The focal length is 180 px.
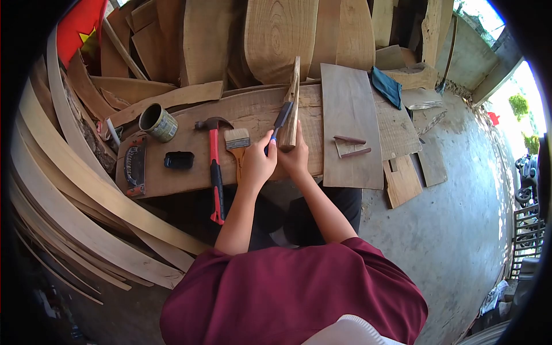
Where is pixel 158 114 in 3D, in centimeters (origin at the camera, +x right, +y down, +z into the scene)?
(-37.0, -19.4, 42.0)

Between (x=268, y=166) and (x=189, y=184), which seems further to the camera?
(x=189, y=184)

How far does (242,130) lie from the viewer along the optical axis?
0.522 m

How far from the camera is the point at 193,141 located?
0.530 metres

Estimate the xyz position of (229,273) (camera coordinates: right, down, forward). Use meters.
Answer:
(-0.079, 0.151, 0.244)

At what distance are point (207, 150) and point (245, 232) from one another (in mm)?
288

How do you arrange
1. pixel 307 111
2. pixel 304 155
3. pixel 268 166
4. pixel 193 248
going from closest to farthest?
pixel 268 166
pixel 304 155
pixel 307 111
pixel 193 248

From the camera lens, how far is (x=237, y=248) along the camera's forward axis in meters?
0.367

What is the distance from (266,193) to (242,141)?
0.308 meters

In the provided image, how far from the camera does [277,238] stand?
63.7 centimetres

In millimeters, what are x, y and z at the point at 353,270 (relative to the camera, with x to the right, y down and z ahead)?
(116, 144, 230)

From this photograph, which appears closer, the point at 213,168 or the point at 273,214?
the point at 213,168

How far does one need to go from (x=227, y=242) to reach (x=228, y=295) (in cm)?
18.2

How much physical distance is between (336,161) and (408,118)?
414 millimetres

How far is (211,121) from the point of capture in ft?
1.689

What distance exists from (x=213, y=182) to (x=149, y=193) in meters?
0.271

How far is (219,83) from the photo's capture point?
558 millimetres

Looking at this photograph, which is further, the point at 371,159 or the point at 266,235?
the point at 266,235

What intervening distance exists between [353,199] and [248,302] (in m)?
0.488

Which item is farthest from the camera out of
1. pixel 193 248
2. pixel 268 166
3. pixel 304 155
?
pixel 193 248

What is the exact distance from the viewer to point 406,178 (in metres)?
0.793

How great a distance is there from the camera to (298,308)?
0.569ft

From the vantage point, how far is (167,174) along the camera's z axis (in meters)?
0.514
